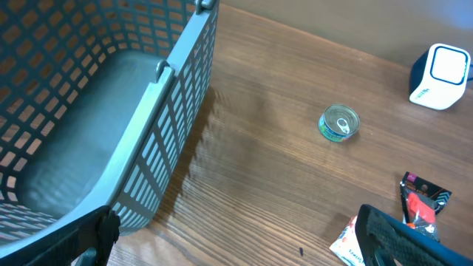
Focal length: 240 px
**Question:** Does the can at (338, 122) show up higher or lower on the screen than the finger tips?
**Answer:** Higher.

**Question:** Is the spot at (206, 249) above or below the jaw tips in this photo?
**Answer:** Below.

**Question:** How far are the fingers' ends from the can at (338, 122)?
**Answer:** Approximately 0.447 m.

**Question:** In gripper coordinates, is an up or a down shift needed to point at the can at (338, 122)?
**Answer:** Down.

